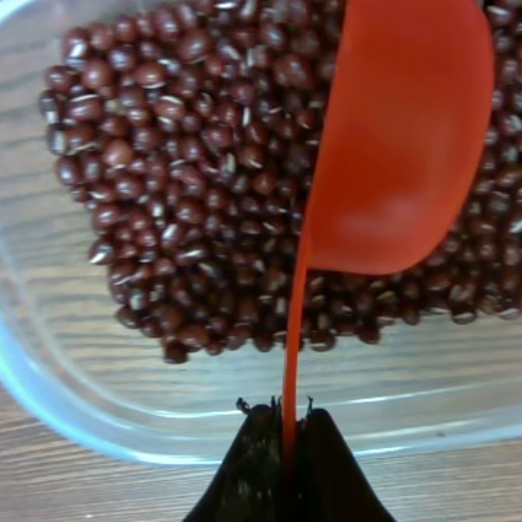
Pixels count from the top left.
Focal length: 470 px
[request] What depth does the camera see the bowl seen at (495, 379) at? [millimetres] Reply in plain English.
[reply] About 197 mm.
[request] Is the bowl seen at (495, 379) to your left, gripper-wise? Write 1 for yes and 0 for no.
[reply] 0
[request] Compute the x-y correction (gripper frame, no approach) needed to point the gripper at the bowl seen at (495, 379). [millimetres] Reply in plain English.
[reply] Move 81 mm to the right and 57 mm down.
